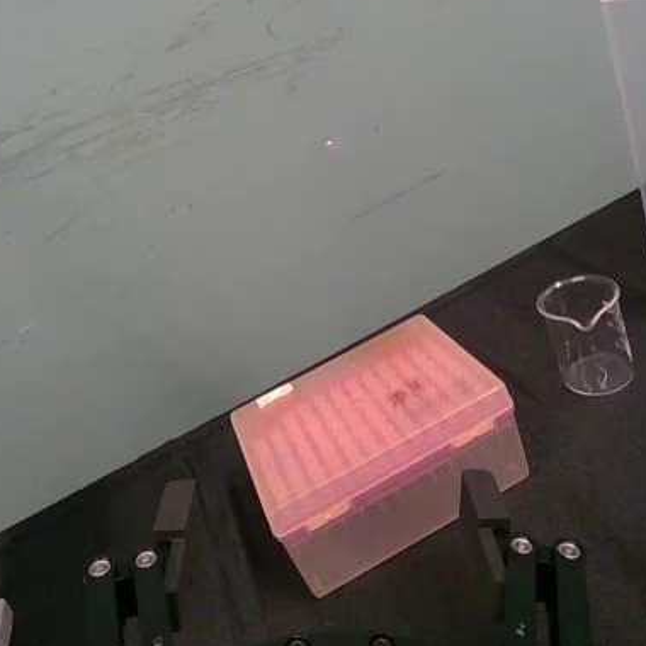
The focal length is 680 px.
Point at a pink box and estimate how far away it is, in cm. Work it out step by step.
Position in the image: (369, 432)
Opposite edges: (264, 512), (498, 378)
Size in the image = √((498 - 264)² + (512 - 378)²) = 270 px
Real size ≈ 11.6 cm
Distance from the camera = focal length · real size / size in the image = 680 · 11.6 / 270 = 29.2 cm
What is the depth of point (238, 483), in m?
0.403
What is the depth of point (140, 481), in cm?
44.6
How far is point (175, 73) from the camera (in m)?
0.605
